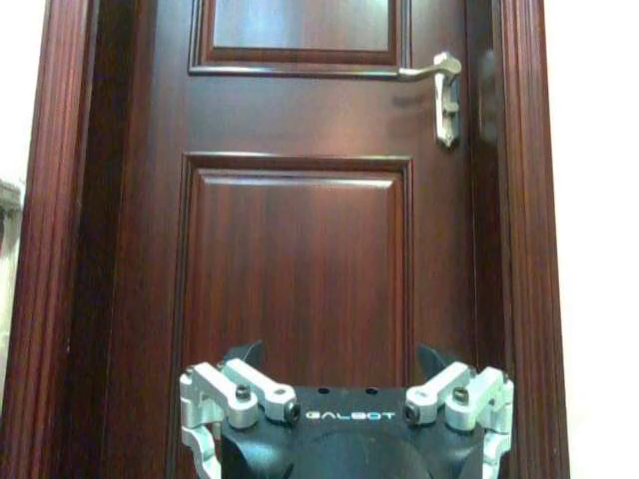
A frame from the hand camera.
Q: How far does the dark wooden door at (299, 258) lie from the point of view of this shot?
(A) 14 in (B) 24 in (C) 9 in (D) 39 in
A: (B) 24 in
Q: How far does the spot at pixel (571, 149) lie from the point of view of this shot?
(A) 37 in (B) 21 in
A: (B) 21 in
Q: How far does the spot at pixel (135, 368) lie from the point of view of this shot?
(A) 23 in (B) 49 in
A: (A) 23 in
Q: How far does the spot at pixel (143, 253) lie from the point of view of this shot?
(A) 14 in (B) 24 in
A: (B) 24 in
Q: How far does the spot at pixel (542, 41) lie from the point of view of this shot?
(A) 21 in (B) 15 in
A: (A) 21 in
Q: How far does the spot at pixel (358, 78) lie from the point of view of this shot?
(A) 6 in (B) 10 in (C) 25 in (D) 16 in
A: (C) 25 in
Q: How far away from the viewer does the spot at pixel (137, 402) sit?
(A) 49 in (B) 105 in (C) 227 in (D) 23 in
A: (D) 23 in
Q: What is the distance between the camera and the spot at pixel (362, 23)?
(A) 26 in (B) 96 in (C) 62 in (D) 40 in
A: (A) 26 in
